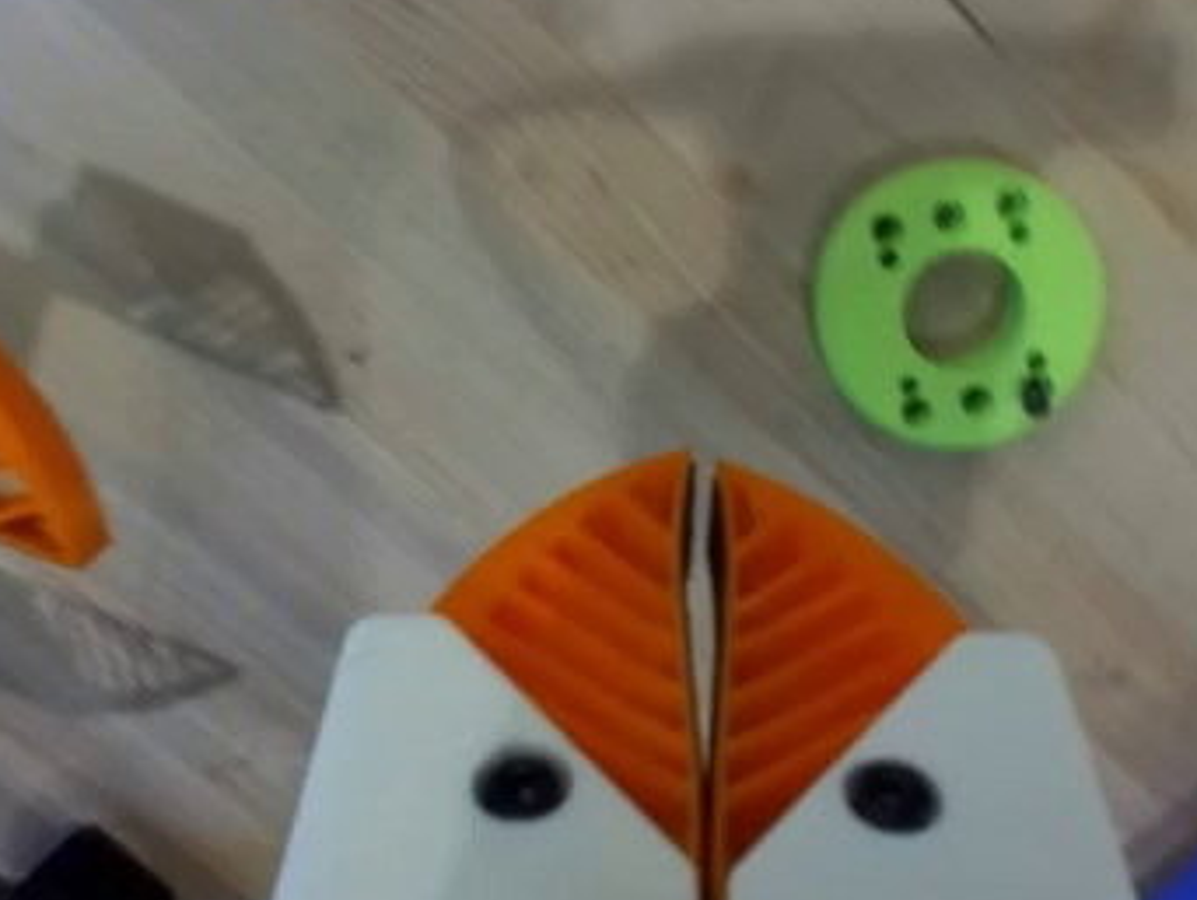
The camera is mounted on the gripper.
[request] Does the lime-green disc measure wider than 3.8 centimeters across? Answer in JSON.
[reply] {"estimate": true}
